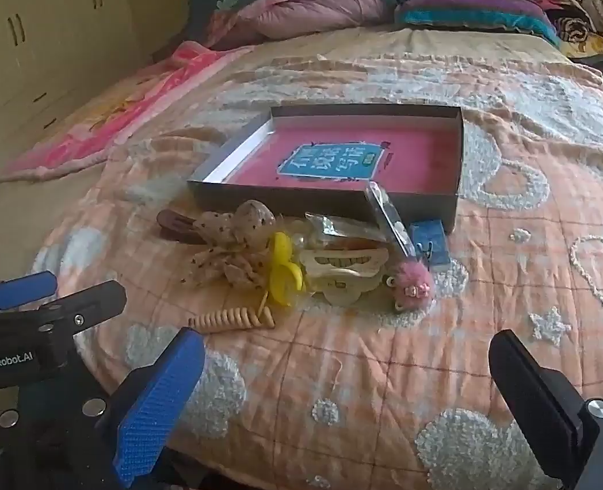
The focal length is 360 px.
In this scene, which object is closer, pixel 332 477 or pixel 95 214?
pixel 332 477

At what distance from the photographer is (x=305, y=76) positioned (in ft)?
2.381

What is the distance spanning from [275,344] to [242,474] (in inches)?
5.00

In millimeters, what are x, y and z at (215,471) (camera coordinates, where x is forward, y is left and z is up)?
(278, 88, -213)

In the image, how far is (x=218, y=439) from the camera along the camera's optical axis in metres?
0.261

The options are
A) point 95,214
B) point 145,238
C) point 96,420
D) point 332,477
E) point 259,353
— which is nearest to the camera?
point 96,420

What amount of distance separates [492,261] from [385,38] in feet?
3.385

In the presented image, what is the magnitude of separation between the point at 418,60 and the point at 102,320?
83.9 cm

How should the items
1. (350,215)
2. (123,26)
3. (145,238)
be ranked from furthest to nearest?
(123,26), (145,238), (350,215)

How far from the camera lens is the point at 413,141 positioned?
1.442 feet

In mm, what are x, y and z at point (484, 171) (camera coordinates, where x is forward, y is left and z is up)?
(362, -209, 85)

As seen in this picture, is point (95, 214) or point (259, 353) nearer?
point (259, 353)

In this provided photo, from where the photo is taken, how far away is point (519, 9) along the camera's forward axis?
2.921 ft

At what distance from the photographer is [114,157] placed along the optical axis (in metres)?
0.615

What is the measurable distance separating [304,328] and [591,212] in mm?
312

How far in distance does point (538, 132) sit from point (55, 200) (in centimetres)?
86.9

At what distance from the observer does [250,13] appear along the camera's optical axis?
3.997 feet

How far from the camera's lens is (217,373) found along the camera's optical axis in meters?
0.272

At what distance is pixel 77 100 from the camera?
2055 mm

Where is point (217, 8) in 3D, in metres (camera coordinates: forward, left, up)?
(1.239, 0.393, 1.001)

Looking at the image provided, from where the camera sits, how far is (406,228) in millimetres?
319

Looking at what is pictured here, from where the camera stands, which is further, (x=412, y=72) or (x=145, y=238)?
(x=412, y=72)

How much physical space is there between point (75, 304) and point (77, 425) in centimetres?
9.2
